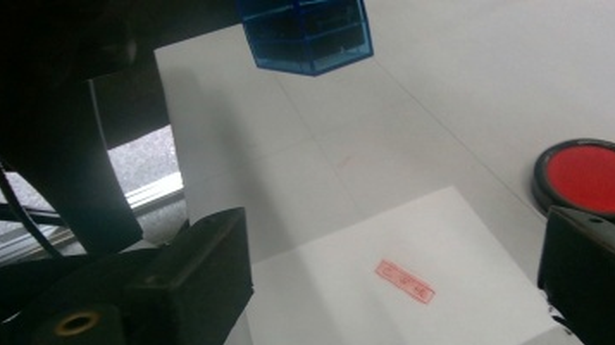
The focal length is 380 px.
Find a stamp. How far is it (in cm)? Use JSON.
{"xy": [403, 280], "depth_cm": 21.0}
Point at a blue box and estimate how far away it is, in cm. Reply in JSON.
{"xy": [309, 38], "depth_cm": 10.0}
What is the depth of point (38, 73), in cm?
27.1
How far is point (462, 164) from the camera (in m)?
0.260
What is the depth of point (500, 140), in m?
0.271
